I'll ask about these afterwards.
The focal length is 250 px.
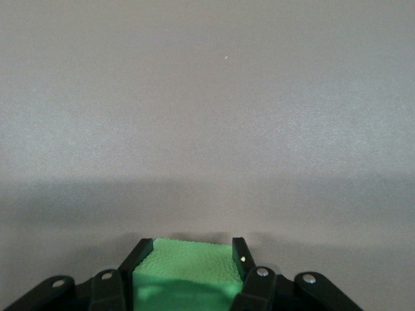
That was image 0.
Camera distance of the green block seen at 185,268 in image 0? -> Depth: 12.7 cm.
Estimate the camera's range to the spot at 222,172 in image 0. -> Close to 17.8 cm.
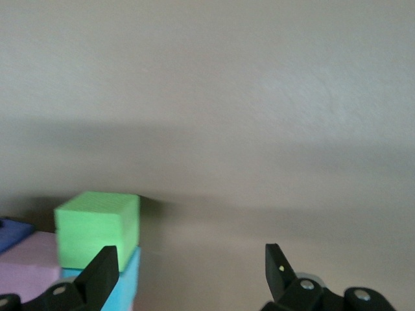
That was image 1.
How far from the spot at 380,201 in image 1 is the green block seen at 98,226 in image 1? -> Around 30.4 cm.
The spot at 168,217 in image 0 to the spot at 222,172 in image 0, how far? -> Somewhere around 5.0 cm.
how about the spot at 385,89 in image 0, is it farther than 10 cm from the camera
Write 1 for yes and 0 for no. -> 1
